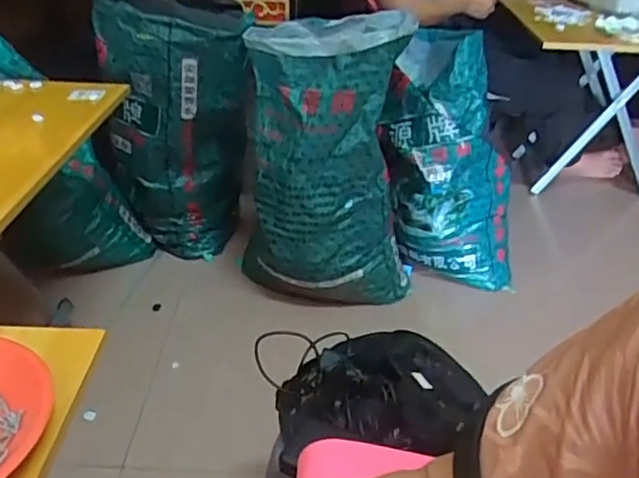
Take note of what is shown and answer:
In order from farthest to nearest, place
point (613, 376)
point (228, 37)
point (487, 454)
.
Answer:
1. point (228, 37)
2. point (487, 454)
3. point (613, 376)

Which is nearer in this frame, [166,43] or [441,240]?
[166,43]

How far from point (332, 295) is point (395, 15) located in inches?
22.92

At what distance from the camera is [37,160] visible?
1.205 m

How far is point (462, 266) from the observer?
136.6cm

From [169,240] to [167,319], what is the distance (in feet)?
0.776

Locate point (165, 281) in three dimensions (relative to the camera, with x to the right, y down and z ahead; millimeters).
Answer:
(-349, 96, 1385)

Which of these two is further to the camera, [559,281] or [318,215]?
[559,281]

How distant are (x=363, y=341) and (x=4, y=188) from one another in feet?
2.803

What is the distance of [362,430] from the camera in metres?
0.719

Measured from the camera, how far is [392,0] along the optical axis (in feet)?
4.576

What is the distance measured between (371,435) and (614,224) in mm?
1199

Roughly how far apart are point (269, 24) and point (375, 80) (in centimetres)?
26.4

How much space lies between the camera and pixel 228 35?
1177 mm

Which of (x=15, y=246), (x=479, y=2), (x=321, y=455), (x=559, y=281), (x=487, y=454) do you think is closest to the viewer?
(x=487, y=454)

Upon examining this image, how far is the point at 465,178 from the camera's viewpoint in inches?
49.46

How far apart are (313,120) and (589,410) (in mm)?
876

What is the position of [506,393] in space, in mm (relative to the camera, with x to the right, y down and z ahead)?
(101, 84, 335)

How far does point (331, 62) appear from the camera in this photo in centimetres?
102.5

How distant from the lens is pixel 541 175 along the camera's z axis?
167.6 centimetres

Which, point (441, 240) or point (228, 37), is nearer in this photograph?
point (228, 37)

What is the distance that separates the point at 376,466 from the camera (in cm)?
46.7

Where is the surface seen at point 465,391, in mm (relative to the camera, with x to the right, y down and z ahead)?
(166, 173, 701)
